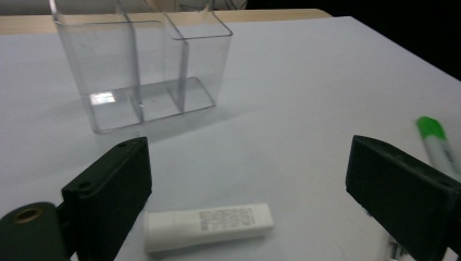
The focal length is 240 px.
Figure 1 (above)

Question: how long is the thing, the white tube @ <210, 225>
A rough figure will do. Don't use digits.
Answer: Nine centimetres.

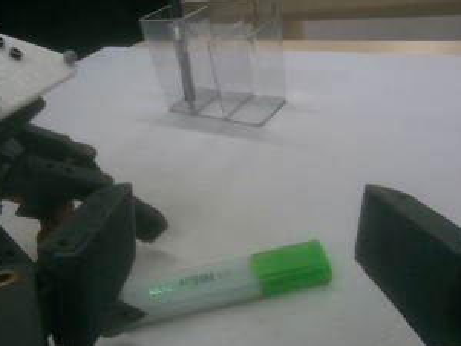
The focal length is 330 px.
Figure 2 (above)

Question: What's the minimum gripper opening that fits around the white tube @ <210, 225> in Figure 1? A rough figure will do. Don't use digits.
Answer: Two centimetres.

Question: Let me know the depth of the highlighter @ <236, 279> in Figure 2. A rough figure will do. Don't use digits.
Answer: Eighteen centimetres.

